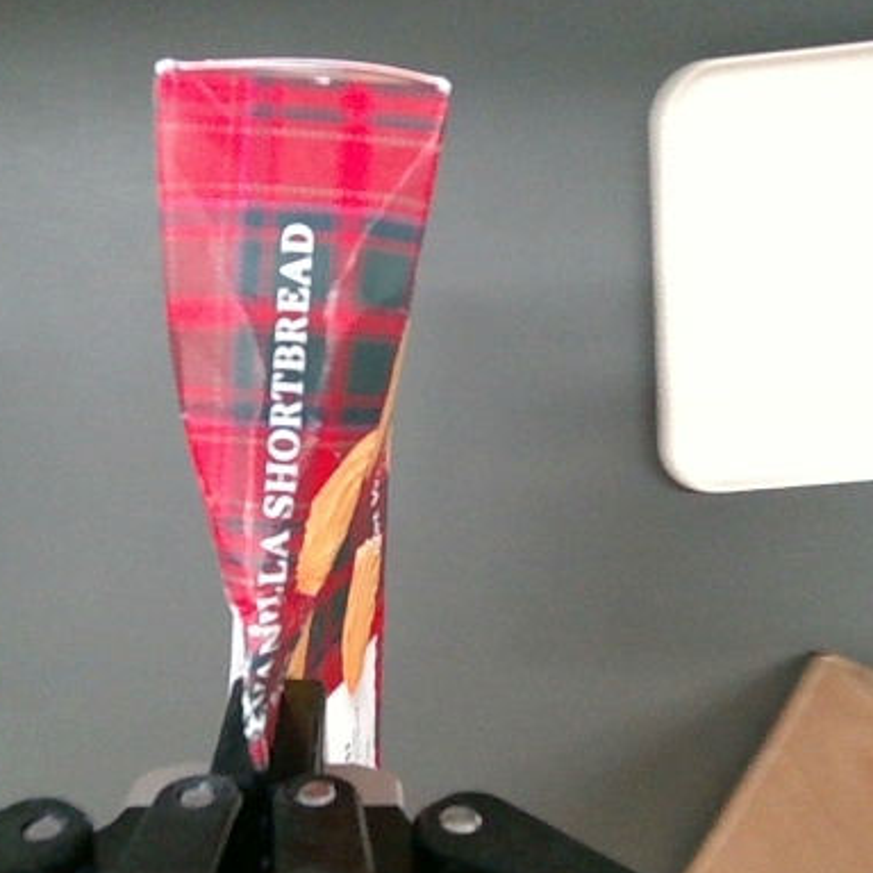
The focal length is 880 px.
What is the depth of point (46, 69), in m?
0.545
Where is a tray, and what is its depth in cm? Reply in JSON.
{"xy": [865, 255], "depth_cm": 53.6}
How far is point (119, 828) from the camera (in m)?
0.116
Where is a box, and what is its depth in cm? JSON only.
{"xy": [296, 369], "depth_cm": 12.0}
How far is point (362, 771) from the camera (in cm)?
14.3
